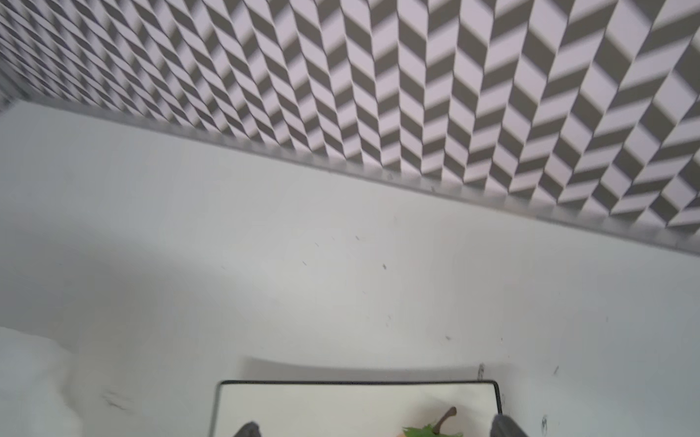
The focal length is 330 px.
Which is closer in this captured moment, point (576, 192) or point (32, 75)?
point (576, 192)

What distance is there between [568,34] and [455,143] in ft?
0.37

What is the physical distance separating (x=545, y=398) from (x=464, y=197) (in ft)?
0.62

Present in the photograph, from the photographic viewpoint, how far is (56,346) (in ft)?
0.98

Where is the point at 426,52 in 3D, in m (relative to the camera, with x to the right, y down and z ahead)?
(0.061, -0.122, 0.273)

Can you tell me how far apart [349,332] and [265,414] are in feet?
0.29

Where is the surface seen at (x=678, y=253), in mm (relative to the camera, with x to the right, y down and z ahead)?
(296, 30, 294)

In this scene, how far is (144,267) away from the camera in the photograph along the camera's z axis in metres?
0.34

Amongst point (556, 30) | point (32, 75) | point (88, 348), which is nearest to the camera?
point (556, 30)

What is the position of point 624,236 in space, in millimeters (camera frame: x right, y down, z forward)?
(263, 17, 315)

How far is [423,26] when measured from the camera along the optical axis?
0.26m

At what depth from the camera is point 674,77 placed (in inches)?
8.74

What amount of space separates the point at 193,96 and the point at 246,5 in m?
0.15

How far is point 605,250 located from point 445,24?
0.23m

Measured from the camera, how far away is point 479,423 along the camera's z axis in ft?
0.74

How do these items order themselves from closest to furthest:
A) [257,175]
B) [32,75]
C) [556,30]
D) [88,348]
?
[556,30], [88,348], [257,175], [32,75]

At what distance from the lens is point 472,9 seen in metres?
0.24

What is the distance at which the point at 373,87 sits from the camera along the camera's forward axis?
31.4 cm

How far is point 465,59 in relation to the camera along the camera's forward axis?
26.6cm

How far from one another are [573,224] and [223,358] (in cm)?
35.0

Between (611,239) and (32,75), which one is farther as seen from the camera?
(32,75)

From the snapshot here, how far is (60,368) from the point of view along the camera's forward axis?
287mm
